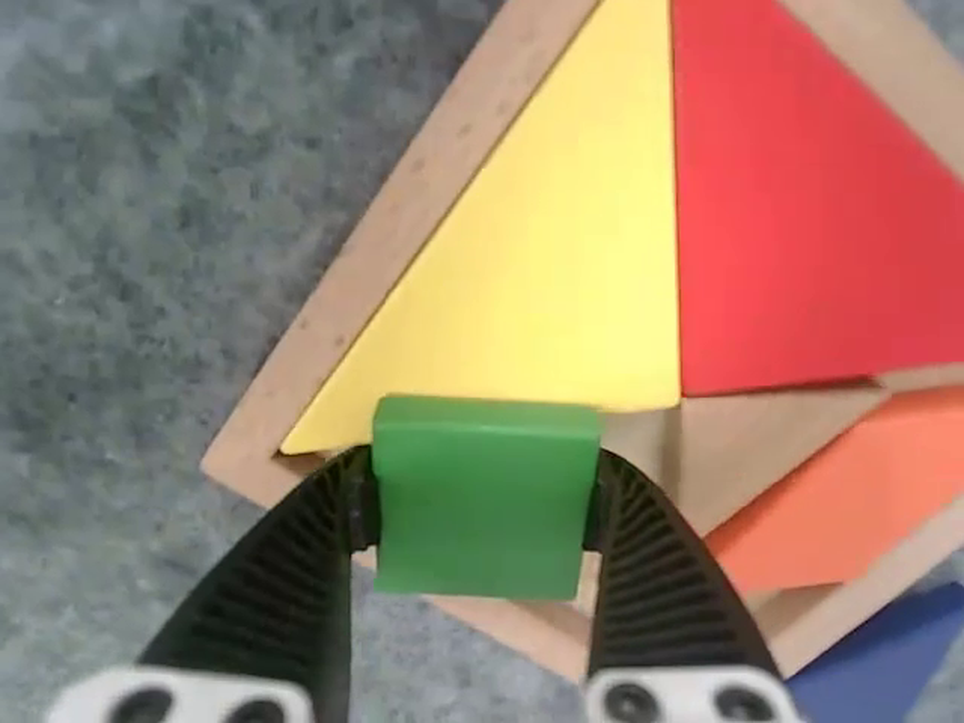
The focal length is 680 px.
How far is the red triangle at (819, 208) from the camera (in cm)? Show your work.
Actual size ≈ 5.1 cm
Endpoints: (817, 40), (823, 382)
Size in pixels = √((823 − 817)² + (382 − 40)²) = 342 px
Distance = focal length × actual size / size in pixels = 680 × 5.1 / 342 = 10.1 cm
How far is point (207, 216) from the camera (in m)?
0.109
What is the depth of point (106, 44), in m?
0.099
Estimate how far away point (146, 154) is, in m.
0.105
